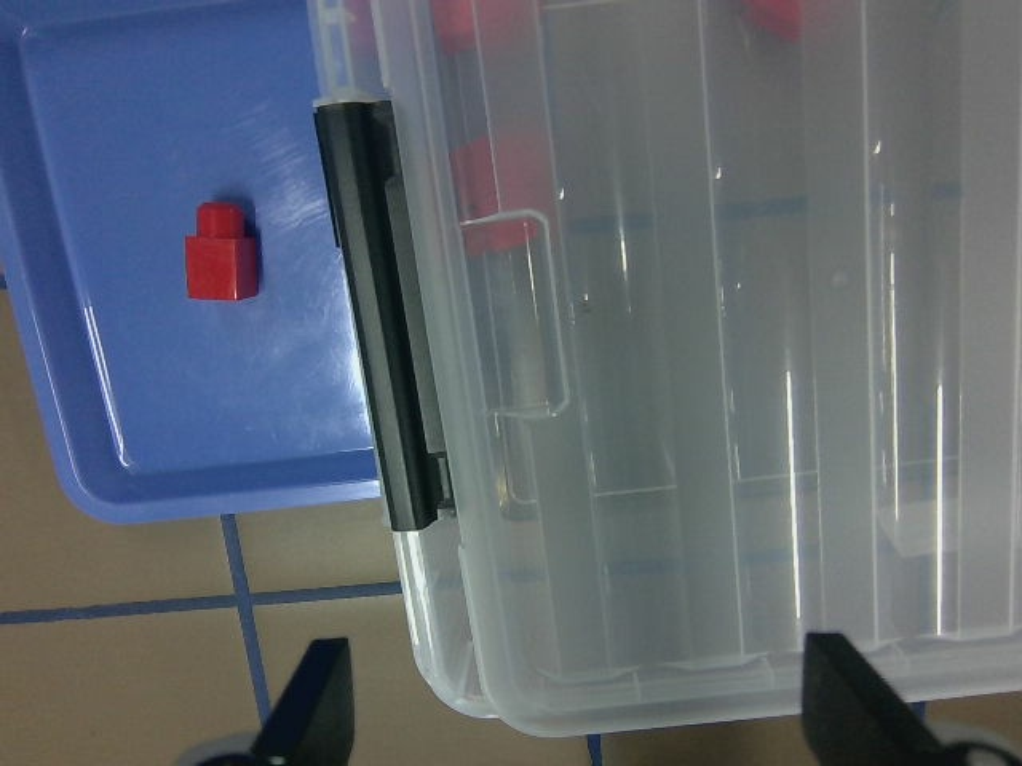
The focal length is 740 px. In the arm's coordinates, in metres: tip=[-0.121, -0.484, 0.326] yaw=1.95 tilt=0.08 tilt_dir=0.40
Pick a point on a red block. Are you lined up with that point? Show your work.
Red block: pixel (219, 260)
Going straight down, the gripper lands at: (536, 374)
Offset right in the picture ≈ -0.189 m
Offset up in the picture ≈ 0.079 m
Picture right, in the arm's axes = (cos(yaw), sin(yaw)) = (cos(1.95), sin(1.95)) = (-0.370, 0.929)
Picture up, in the arm's axes = (-sin(yaw), cos(yaw)) = (-0.929, -0.370)
Move = offset right * picture right + offset up * picture up = -0.189 * (-0.370, 0.929) + 0.079 * (-0.929, -0.370) = (-0.003, -0.205) m
Target = tip + move = (-0.121, -0.484) + (-0.003, -0.205) = (-0.124, -0.689) m
Length of the move = sqrt((-0.003)^2 + (-0.205)^2) = 0.205 m
Lined up (within 0.02 m)? 0.205 >= 0.02, so no
